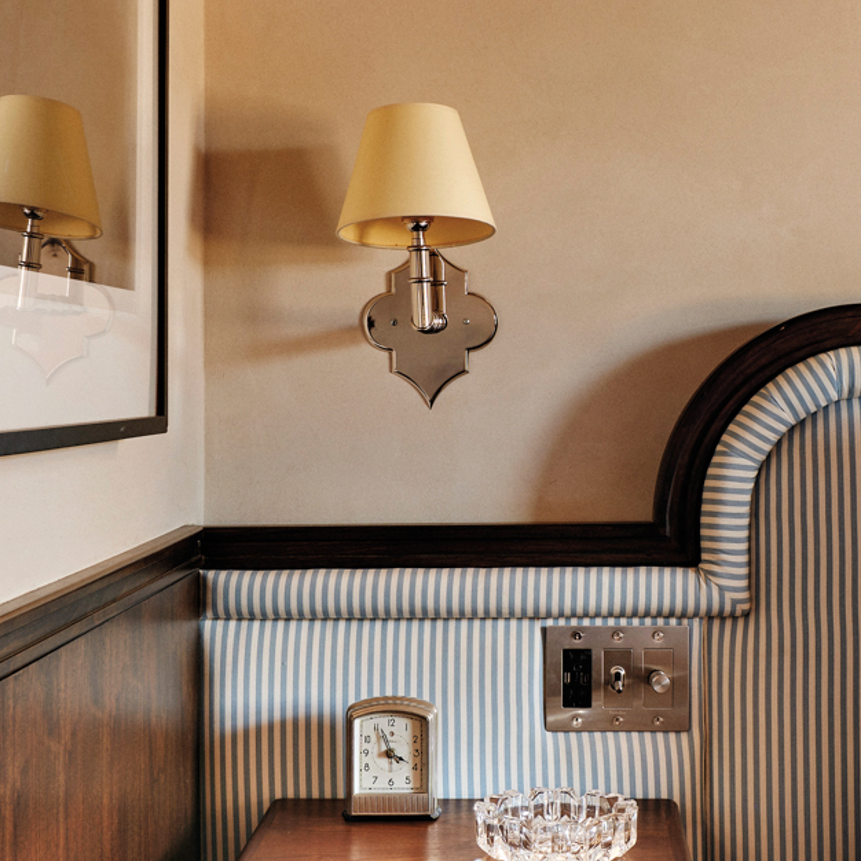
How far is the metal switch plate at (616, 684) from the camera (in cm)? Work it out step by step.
Opposite edges: (543, 676), (689, 676)
Actual size ≈ 20.0 cm
Size in the image = 689 - 543 = 146 px
Focal length ≈ 1230 px
Distance from the camera = focal length · actual size / size in the image = 1230 · 20.0 / 146 = 168.5 cm
